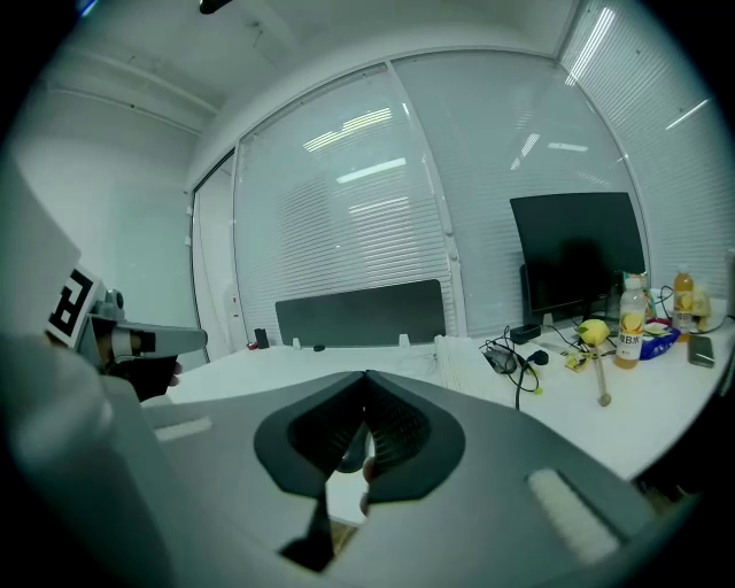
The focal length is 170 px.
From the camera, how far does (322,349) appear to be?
0.746m

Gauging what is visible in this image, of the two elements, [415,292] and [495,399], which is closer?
[495,399]

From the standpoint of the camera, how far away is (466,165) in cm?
54.9

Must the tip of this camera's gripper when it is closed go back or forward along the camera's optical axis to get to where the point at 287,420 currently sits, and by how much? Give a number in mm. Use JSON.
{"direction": "back", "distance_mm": 54}

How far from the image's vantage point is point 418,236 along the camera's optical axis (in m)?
0.630

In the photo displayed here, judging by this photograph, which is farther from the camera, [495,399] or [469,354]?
[469,354]

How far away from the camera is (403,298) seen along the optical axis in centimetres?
62.6

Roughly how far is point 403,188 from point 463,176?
0.801ft

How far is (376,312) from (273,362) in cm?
49.0

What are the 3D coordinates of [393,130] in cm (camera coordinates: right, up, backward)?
(11.4, 71.1, -62.3)

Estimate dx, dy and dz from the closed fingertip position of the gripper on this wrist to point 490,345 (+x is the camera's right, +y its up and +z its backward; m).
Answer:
(0.381, -0.126, -0.342)

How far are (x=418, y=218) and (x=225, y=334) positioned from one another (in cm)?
230.8

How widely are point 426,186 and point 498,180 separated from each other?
29.5 cm

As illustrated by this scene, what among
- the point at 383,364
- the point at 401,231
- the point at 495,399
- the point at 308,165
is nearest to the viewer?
the point at 495,399

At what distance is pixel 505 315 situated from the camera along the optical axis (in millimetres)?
545

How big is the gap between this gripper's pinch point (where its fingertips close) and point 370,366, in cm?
47.4

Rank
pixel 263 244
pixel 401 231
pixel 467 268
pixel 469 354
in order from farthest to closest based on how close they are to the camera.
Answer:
pixel 263 244 → pixel 401 231 → pixel 467 268 → pixel 469 354

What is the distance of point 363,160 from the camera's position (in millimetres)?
675

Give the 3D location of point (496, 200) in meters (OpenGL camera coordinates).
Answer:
(0.488, 0.328, -0.528)

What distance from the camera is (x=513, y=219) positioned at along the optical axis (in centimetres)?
51.4

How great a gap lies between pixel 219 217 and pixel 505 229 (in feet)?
6.677

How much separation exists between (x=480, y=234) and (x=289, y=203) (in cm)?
89.2

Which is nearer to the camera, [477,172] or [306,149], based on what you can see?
[477,172]

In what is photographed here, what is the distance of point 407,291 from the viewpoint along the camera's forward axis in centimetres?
62.0

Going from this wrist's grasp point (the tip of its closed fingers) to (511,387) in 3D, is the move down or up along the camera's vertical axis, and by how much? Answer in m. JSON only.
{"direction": "down", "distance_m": 0.151}

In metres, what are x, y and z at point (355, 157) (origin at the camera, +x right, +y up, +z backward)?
(-0.059, 0.591, -0.686)

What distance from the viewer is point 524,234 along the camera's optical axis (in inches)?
15.41
